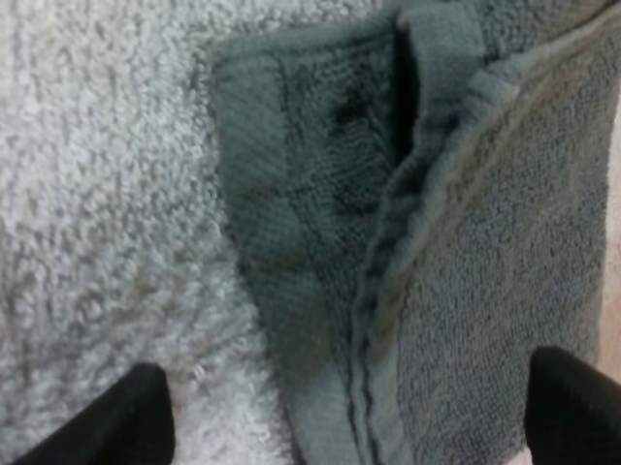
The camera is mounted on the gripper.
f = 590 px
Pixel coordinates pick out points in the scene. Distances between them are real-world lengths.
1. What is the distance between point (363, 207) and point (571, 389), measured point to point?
about 4.9 cm
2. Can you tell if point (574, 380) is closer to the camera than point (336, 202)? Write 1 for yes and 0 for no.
1
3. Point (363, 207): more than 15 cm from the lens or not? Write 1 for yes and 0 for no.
0
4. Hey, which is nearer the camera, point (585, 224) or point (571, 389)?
point (571, 389)
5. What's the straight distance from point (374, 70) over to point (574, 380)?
about 6.2 cm
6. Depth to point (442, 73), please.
about 11.7 cm
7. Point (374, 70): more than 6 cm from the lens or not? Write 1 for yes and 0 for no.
1
